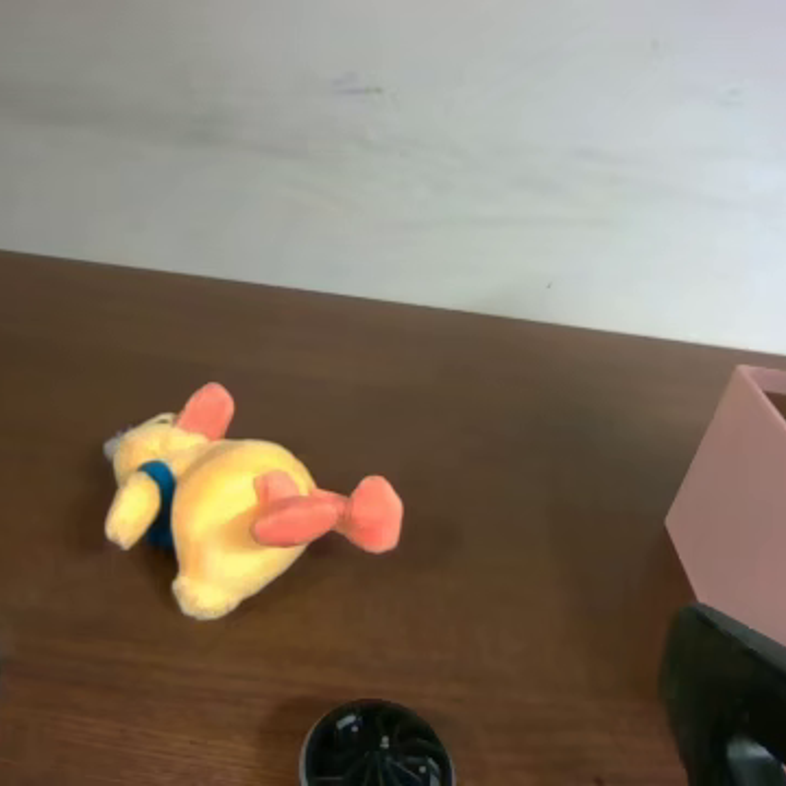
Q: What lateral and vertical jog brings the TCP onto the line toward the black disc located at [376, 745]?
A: Right 16 mm, down 142 mm.
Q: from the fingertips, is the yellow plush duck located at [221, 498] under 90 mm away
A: No.
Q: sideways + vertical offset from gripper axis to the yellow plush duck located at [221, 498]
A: Left 46 mm, down 99 mm.
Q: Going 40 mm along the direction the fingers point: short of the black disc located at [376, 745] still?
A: Yes.
